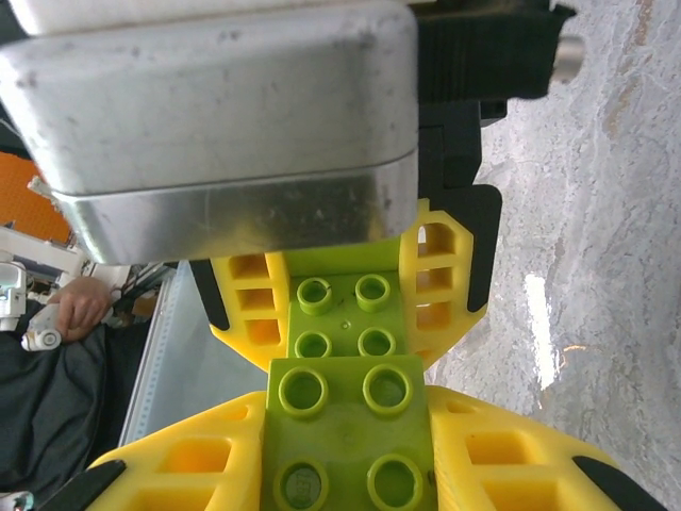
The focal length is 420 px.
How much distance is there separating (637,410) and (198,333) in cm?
51.3

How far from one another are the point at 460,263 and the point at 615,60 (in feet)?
0.656

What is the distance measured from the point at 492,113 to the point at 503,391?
156 millimetres

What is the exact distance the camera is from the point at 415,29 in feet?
0.123

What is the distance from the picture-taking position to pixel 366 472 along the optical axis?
73 millimetres

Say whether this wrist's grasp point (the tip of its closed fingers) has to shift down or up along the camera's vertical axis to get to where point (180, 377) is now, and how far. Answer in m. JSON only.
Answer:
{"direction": "down", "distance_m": 0.132}

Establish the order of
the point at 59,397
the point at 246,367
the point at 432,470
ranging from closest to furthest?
the point at 432,470
the point at 246,367
the point at 59,397

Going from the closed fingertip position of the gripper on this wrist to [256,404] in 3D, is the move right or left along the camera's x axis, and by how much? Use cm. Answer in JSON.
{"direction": "left", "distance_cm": 1.8}

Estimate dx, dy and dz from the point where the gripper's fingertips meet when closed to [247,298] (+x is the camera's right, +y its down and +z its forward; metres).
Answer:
(-0.028, -0.023, 0.027)

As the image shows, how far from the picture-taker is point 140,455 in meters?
0.065

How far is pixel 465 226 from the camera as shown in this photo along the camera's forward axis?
10.8cm

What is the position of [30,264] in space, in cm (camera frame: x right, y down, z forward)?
(-67.4, 1.9, 89.0)

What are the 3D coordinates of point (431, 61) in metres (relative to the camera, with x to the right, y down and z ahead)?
(0.009, -0.021, 0.044)

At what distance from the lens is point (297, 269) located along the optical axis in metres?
0.116

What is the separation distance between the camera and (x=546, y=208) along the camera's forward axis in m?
0.232

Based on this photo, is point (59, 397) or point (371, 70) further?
point (59, 397)

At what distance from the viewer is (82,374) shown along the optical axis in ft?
2.956

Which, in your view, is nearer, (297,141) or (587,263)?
(297,141)

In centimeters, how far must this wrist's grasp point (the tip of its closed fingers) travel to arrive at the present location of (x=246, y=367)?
36.6

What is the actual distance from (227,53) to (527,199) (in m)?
0.240

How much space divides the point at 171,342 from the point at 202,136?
26.42 inches

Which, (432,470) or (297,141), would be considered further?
(432,470)

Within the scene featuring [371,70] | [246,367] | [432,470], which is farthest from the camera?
[246,367]

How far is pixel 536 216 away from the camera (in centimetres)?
23.5

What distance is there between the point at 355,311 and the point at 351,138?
77 mm

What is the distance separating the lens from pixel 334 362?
8.5 centimetres

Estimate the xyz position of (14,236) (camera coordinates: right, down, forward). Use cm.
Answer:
(-68.8, -4.0, 86.4)
